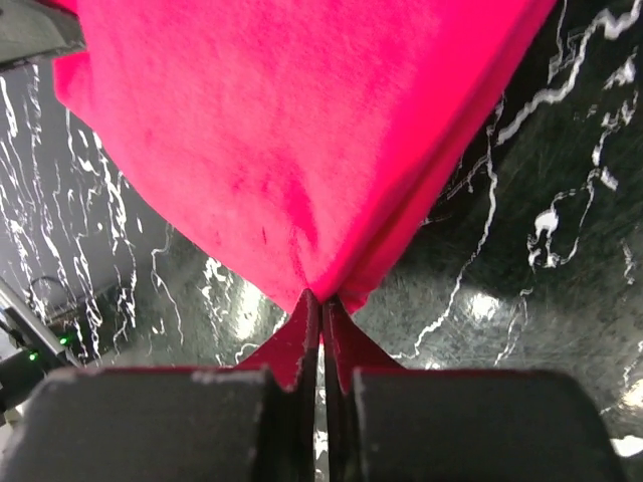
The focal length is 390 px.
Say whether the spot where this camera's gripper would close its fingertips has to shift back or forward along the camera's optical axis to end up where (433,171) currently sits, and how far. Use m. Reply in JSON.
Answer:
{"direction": "back", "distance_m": 0.029}

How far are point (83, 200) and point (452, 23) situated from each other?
0.291 m

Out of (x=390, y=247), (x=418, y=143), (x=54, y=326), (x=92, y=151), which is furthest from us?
(x=54, y=326)

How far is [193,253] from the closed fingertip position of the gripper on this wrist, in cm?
11.7

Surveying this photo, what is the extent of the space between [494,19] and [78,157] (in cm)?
27.9

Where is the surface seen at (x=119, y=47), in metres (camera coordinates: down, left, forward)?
(-0.085, 0.088, 0.167)

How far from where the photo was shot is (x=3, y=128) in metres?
0.332

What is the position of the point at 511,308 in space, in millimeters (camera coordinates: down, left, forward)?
(22, -64, 135)

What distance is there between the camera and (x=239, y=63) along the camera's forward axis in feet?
0.448

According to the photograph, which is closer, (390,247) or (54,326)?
(390,247)

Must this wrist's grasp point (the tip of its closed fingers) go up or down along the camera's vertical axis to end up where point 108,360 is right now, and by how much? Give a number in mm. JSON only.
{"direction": "down", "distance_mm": 102}

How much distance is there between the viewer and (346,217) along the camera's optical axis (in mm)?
126

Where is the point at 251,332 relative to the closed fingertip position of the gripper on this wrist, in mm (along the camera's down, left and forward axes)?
(32, 42, 83)

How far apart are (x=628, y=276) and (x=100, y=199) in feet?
0.985

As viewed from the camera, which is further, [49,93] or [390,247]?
[49,93]

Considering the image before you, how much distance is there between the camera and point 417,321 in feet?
0.525

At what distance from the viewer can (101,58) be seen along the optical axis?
0.573 feet

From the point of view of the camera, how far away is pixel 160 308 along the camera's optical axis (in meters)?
0.290

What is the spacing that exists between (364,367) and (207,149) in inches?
4.49

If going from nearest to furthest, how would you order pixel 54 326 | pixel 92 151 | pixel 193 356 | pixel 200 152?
pixel 200 152 < pixel 92 151 < pixel 193 356 < pixel 54 326

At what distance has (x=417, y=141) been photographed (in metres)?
0.112

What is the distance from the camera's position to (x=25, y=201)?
36.8 centimetres

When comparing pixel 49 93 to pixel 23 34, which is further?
pixel 49 93

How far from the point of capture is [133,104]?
0.563ft

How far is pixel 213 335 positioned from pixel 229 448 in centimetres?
23.7

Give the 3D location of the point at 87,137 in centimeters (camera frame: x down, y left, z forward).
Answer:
(-7.1, 15.5, 25.5)
